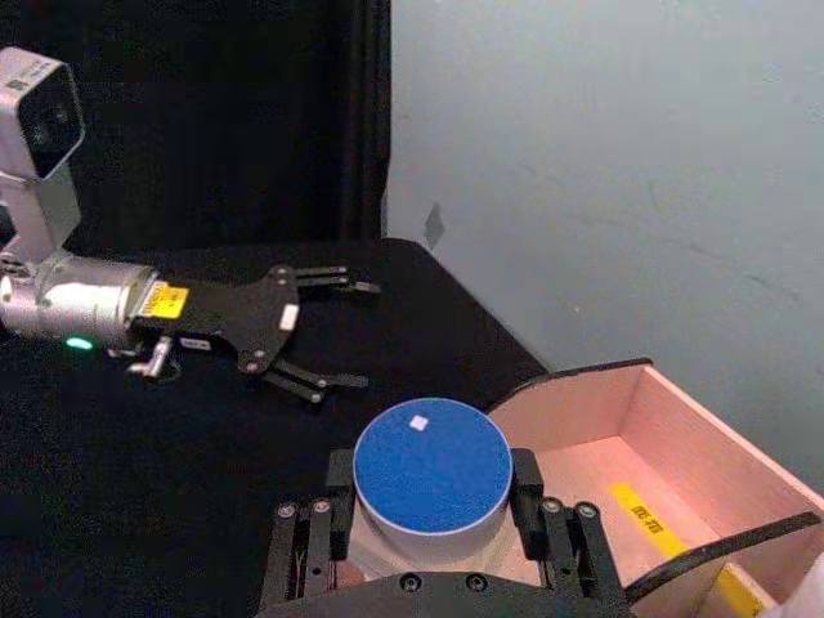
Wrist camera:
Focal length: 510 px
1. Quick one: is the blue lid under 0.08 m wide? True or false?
true
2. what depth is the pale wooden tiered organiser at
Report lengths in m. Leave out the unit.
0.312
